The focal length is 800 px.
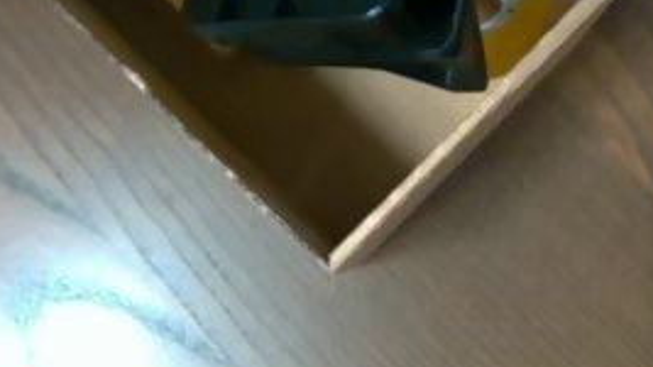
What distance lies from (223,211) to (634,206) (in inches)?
6.92

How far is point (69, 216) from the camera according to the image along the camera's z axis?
355mm

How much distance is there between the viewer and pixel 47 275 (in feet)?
1.163

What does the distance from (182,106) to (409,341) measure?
13.9cm

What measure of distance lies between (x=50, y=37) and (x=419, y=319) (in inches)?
7.85

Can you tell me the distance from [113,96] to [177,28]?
4.0cm

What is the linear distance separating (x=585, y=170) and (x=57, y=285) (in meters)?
0.230

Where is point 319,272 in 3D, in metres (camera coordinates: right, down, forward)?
(-0.002, 0.038, 0.340)

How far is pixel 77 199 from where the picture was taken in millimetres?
356

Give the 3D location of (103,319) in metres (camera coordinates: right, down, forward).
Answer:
(-0.092, 0.058, 0.350)

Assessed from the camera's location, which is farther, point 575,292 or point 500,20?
point 575,292

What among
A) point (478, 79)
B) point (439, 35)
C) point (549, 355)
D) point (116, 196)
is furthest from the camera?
point (116, 196)

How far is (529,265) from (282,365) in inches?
4.45

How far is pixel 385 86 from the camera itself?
339 mm

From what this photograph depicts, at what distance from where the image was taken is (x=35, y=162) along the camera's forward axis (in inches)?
14.13

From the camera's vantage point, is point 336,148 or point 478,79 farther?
point 336,148

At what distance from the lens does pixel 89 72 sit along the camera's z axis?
0.359 metres

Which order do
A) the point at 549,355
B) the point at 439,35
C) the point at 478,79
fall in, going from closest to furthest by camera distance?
the point at 439,35, the point at 478,79, the point at 549,355

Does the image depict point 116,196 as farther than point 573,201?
Yes

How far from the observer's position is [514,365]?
1.073 ft

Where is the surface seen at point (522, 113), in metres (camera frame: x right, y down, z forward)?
(0.085, -0.030, 0.336)

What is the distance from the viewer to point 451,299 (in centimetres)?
33.3

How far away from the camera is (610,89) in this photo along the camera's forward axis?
33.2cm
